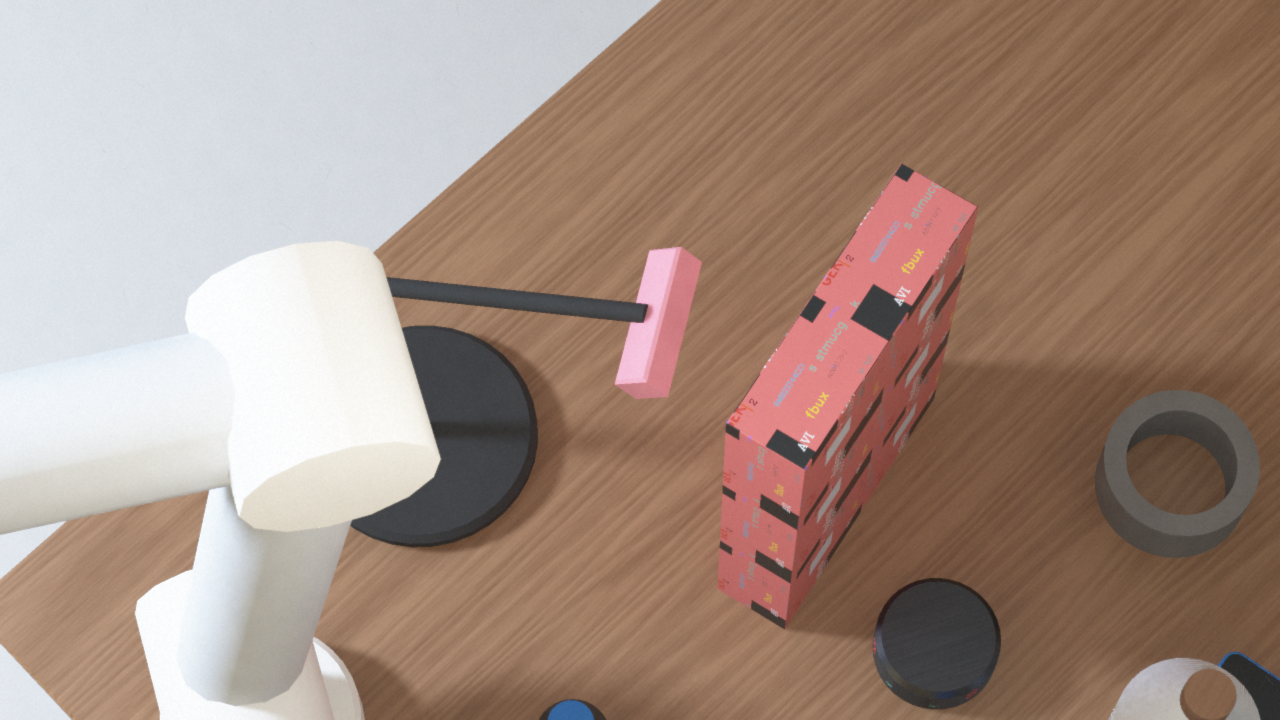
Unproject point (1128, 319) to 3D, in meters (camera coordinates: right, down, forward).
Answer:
(0.349, -0.029, 2.113)

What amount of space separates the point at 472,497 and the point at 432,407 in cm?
7.3

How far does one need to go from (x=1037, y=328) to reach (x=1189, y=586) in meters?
0.215

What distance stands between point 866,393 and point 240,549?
409mm

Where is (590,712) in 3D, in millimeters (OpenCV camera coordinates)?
(-32, 226, 1900)

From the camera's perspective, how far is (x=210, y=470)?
146.1 cm

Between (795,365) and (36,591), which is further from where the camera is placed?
(36,591)

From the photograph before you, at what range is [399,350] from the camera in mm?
1470

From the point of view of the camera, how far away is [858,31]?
2201mm

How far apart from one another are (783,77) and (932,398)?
277mm

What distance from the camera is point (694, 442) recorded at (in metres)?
2.081

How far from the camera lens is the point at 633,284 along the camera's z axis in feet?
6.976

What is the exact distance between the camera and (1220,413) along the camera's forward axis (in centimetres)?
203.4

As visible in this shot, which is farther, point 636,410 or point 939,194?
point 636,410

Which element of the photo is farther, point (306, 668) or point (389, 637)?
point (389, 637)

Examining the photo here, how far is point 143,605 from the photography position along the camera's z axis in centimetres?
185.3

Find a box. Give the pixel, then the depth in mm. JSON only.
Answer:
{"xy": [840, 395], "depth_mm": 1744}

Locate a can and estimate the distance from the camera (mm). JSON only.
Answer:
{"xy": [936, 643], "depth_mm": 1989}

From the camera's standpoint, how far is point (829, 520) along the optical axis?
76.29 inches
